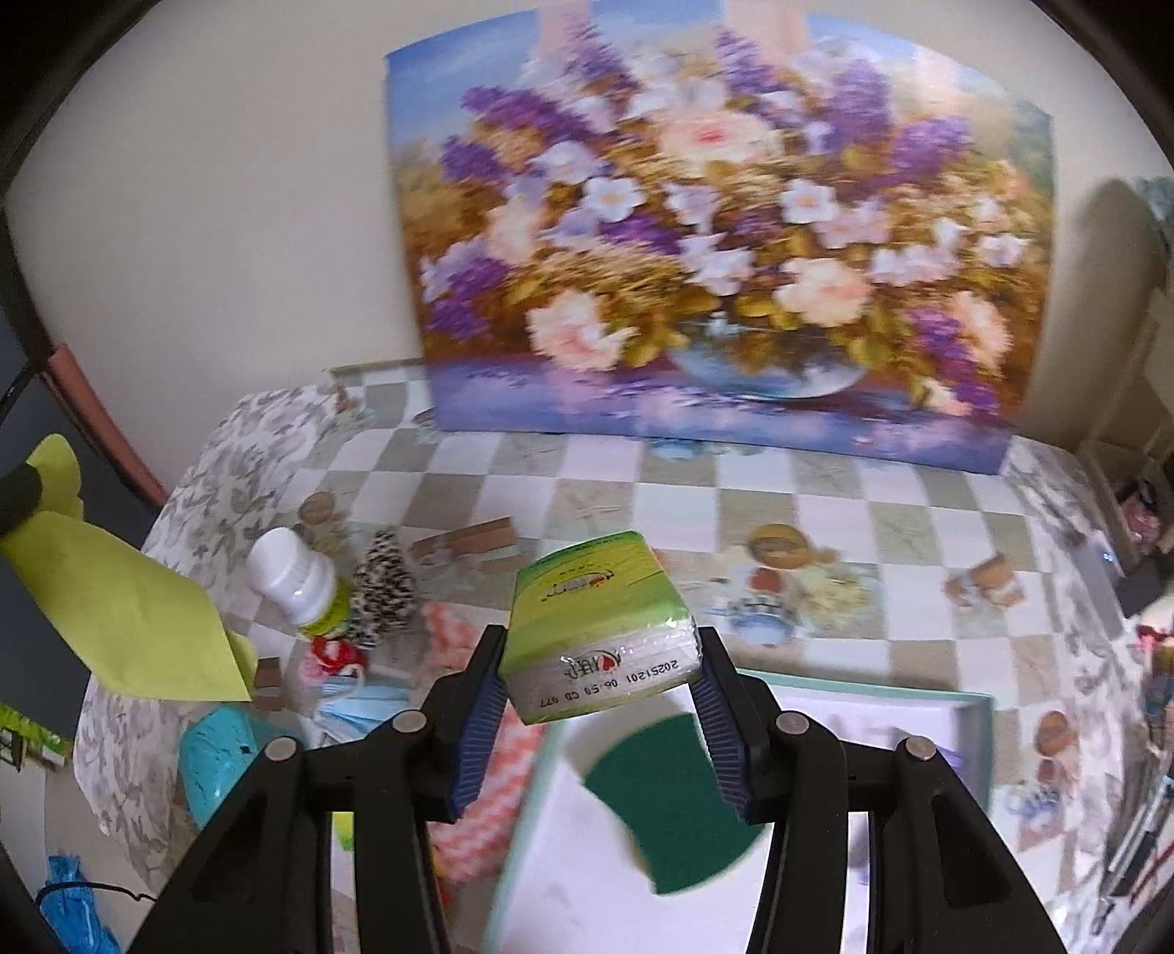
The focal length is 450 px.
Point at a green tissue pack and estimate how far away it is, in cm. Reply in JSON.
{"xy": [601, 630], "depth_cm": 10.3}
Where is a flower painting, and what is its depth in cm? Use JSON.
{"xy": [706, 220], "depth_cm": 27.3}
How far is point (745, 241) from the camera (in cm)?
27.6
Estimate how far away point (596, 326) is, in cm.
34.4
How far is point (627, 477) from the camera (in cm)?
37.5
